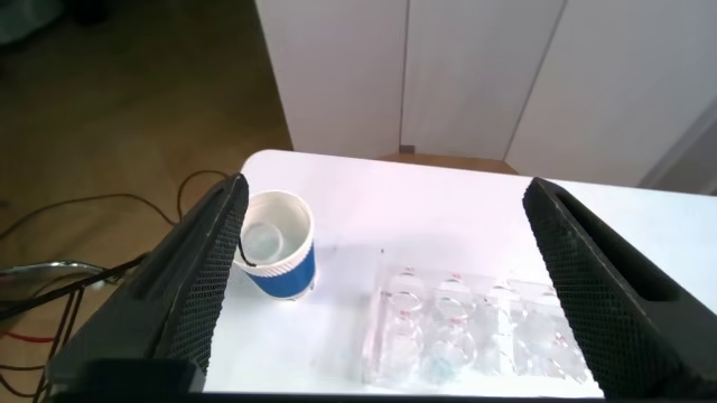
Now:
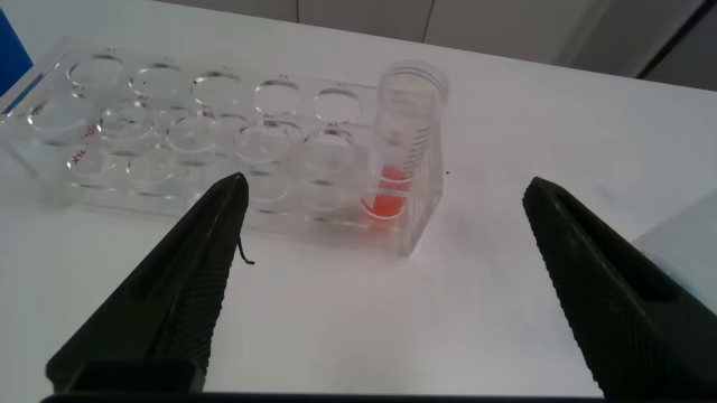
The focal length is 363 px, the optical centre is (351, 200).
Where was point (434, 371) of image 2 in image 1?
out of view
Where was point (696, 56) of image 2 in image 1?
out of view
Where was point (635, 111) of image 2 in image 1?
out of view
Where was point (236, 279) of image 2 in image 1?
out of view
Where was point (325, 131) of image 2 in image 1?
hidden
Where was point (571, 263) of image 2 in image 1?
on the gripper
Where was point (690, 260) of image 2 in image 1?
out of view
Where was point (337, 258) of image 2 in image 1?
out of view
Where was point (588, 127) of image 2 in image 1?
out of view
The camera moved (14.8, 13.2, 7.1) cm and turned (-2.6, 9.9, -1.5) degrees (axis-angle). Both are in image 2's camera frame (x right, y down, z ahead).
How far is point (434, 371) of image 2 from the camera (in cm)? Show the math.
In image 1: out of view, so can't triangulate
Depth ≈ 20.3 cm
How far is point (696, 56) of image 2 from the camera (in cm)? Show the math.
In image 1: out of view, so can't triangulate
Depth ≈ 121.2 cm
